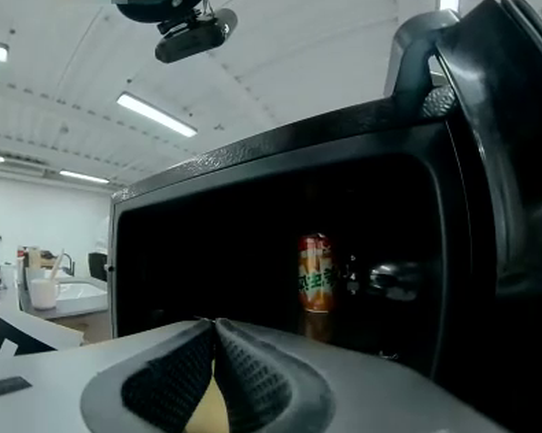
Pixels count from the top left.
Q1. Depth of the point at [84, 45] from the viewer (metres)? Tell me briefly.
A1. I'd estimate 1.27 meters.

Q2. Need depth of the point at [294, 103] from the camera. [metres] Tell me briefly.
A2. Depth: 3.17 meters.

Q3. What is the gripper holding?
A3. The gripper doesn't appear to be holding anything.

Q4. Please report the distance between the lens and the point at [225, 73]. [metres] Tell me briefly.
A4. About 2.29 meters.

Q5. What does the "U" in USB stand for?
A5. Universal

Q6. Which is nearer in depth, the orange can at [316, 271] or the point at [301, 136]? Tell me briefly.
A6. It looks like the point at [301, 136] is nearer.

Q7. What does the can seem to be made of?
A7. Metal

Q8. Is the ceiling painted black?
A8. No, the ceiling is white.

